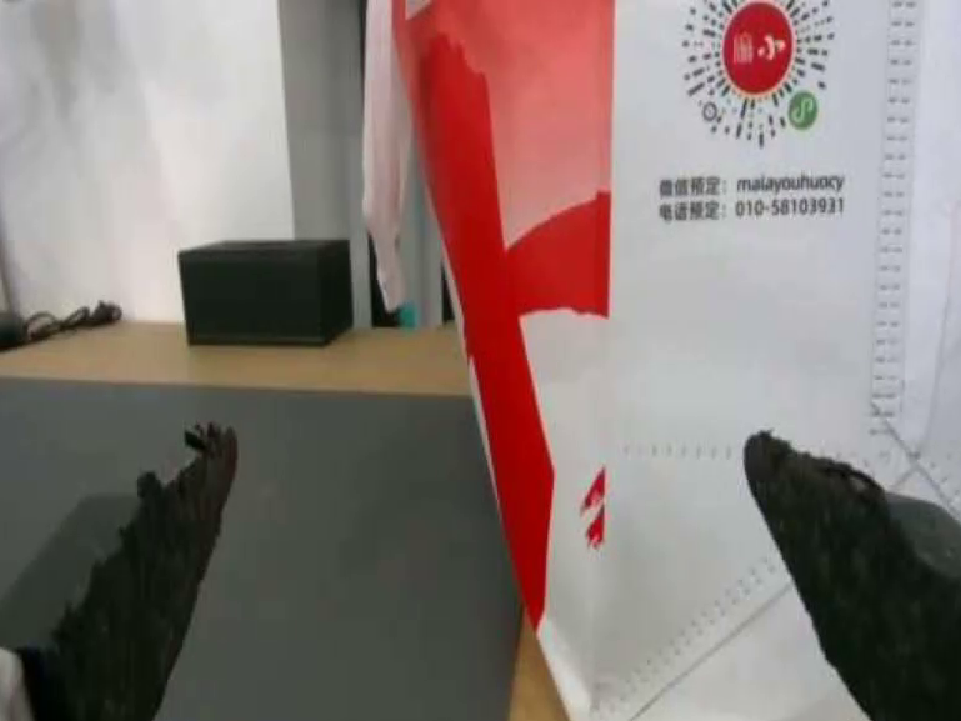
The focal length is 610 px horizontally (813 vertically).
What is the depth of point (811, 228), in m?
0.210
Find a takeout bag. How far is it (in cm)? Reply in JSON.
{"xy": [731, 220], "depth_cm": 21.3}
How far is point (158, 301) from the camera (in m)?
0.972
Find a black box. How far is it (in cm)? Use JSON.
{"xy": [251, 291], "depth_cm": 79.5}
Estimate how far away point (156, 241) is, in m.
0.948
